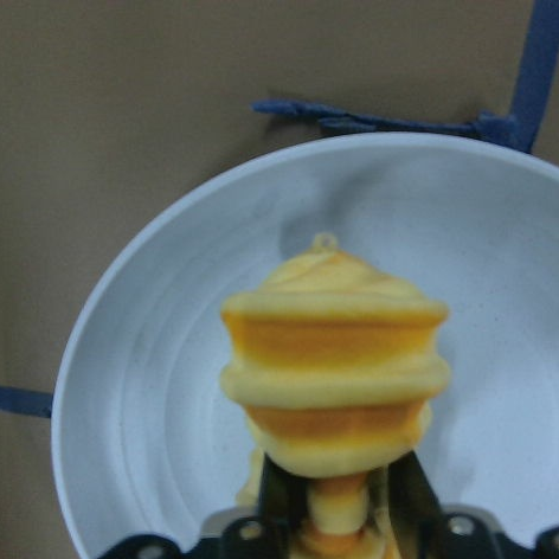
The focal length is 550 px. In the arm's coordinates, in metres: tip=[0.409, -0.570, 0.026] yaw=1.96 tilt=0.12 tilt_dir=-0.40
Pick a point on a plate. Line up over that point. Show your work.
Plate: at (552, 431)
Spot straight below the gripper: (339, 482)
Offset right in the picture ≈ 0.069 m
Offset up in the picture ≈ 0.003 m
Picture right, in the arm's axes = (cos(yaw), sin(yaw)) = (cos(1.96), sin(1.96)) = (-0.379, 0.925)
Picture up, in the arm's axes = (-sin(yaw), cos(yaw)) = (-0.925, -0.379)
Move = offset right * picture right + offset up * picture up = 0.069 * (-0.379, 0.925) + 0.003 * (-0.925, -0.379) = (-0.029, 0.063) m
Target = tip + move = (0.409, -0.570) + (-0.029, 0.063) = (0.380, -0.507) m
Length of the move = sqrt((-0.029)^2 + 0.063^2) = 0.069 m
Lined up before the move (within 0.02 m)? 0.069 >= 0.02, so no
